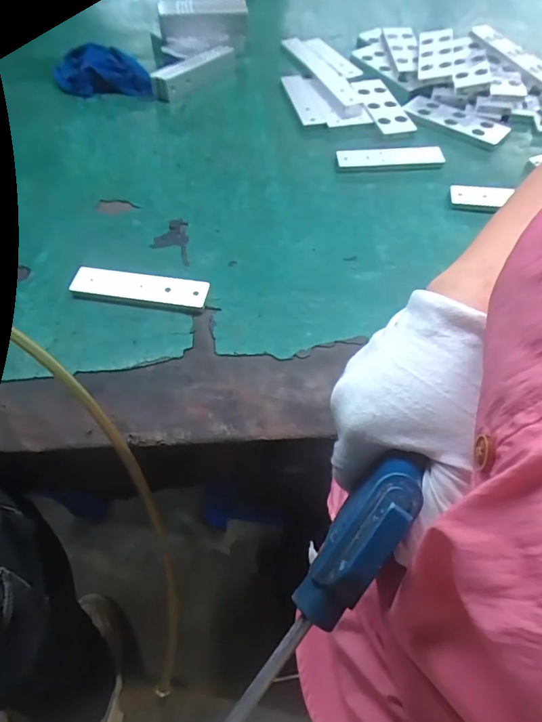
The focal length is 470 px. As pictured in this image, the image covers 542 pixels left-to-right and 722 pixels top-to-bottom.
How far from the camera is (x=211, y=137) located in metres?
0.723

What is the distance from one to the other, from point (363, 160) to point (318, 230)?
0.165 metres

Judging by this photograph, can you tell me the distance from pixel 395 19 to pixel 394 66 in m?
0.281

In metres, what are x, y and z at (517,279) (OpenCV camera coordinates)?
(0.087, -0.029, 0.165)

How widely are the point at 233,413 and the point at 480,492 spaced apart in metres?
0.324

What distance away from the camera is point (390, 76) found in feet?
2.645

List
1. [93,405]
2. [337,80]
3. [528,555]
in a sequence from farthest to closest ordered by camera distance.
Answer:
[337,80], [93,405], [528,555]

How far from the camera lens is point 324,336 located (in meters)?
0.507

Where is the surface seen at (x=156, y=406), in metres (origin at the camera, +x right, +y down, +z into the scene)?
(-0.111, 0.045, 0.458)

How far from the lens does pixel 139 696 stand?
0.933 m

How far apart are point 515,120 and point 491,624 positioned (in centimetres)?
80.6

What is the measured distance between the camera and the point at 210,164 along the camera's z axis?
68.6 cm

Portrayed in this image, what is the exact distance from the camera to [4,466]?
443 millimetres

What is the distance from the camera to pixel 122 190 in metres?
0.637

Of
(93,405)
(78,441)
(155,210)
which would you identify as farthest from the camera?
(155,210)

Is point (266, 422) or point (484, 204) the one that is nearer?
point (266, 422)

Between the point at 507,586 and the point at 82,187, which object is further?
the point at 82,187

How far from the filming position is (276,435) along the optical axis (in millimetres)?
445

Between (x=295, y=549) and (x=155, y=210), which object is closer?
(x=155, y=210)

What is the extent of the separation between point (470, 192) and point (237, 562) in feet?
2.896

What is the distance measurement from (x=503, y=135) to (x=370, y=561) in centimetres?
73.8

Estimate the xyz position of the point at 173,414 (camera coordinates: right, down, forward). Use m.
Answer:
(-0.094, 0.051, 0.452)

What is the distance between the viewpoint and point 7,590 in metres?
0.377
